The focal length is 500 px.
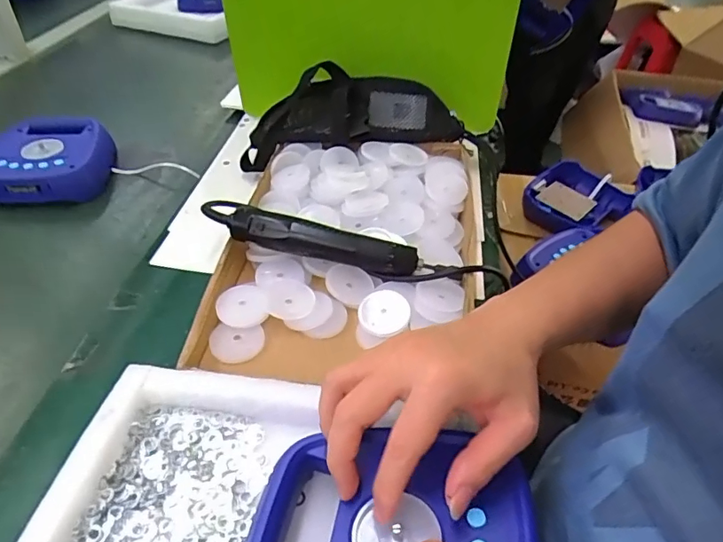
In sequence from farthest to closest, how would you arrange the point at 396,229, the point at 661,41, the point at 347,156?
the point at 661,41 > the point at 347,156 > the point at 396,229

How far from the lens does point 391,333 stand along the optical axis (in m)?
0.48

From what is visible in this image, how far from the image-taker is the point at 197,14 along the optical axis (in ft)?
3.60

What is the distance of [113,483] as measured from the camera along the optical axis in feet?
1.18

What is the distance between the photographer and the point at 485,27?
0.63 meters

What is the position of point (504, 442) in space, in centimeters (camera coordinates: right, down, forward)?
(8.3, 10.0, 29.2)

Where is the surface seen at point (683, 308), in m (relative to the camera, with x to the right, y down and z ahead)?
(0.173, 0.020, 0.269)

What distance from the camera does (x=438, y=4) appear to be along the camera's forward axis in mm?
550

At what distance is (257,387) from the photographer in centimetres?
39.7

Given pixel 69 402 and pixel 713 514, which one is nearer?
pixel 713 514

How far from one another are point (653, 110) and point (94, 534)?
159.9 centimetres

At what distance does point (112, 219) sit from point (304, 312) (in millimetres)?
313

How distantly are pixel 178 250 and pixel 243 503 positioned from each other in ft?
1.04

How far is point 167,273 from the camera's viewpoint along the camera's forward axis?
552 mm

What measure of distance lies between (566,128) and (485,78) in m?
1.06

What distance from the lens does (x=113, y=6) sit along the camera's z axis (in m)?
1.11

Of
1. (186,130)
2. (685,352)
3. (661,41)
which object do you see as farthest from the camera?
(661,41)

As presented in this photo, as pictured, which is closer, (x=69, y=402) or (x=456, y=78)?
(x=69, y=402)

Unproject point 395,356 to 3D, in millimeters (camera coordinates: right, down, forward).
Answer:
(21, 53, 312)

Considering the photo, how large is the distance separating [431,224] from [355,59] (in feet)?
0.70

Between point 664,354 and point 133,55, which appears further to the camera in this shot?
point 133,55

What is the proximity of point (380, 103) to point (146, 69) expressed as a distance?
67.6 centimetres

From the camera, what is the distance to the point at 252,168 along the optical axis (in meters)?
0.68
